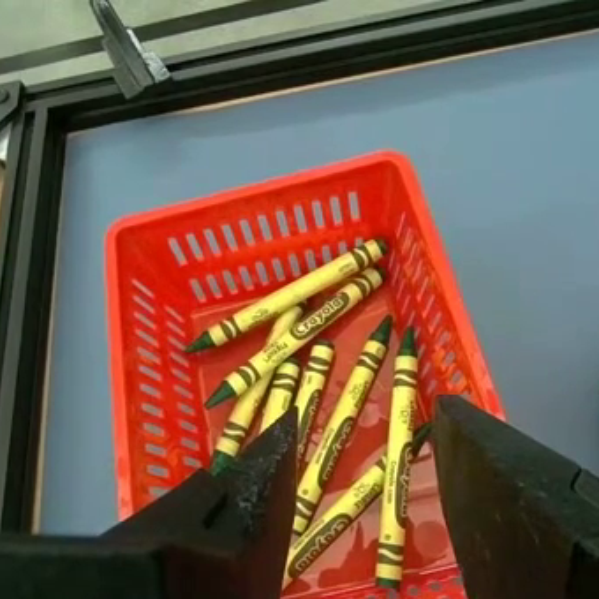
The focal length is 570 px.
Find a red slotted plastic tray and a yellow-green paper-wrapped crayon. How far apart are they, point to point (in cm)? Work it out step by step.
Red slotted plastic tray: pixel (201, 252), depth ≈ 22.8 cm
Yellow-green paper-wrapped crayon: pixel (406, 372), depth ≈ 21.5 cm
Difference across the image ≈ 9.2 cm
Depth difference = 22.8 − 21.5 = 1.3 cm
Straight-line distance = √(difference across the image² + depth difference²) = √(9.2² + 1.3²) = 9.3 cm
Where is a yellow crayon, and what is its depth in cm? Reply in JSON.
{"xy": [316, 372], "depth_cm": 22.6}
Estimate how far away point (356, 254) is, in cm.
23.2
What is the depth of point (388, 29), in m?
0.293
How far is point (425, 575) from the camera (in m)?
0.197
